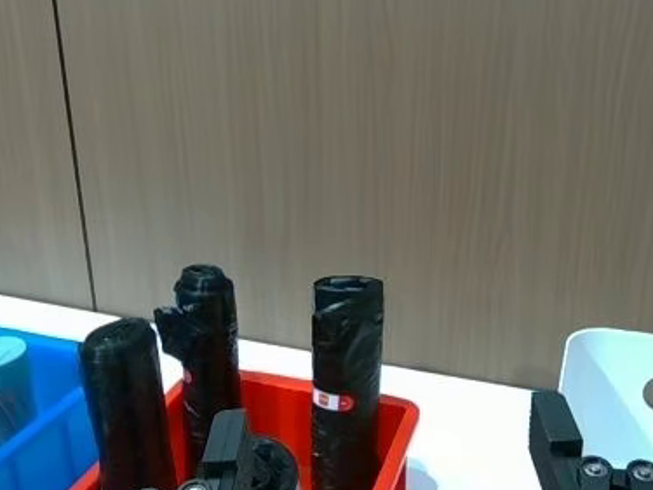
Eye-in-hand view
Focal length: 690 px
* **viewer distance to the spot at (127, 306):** 76.8 centimetres
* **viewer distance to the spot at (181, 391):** 50.3 centimetres
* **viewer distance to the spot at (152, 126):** 67.8 centimetres
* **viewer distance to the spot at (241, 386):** 50.3 centimetres
